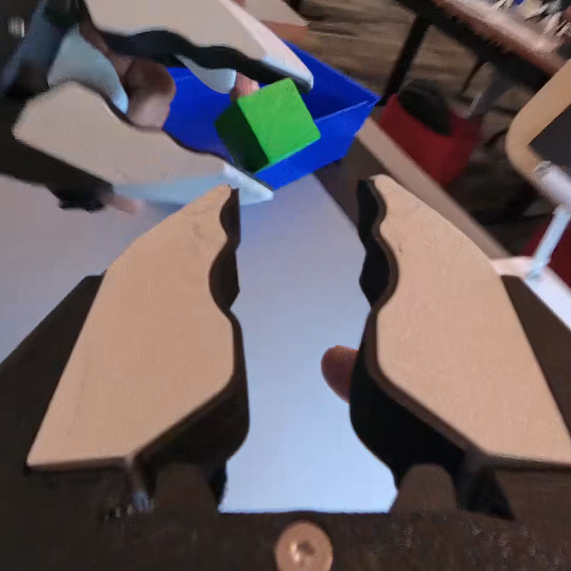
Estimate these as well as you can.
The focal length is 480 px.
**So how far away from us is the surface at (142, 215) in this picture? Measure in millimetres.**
483

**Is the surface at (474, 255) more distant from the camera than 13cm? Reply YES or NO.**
NO

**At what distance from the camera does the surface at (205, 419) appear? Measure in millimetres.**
72

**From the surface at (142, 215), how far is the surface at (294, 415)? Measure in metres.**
0.249

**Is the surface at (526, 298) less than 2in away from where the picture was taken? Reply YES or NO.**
NO

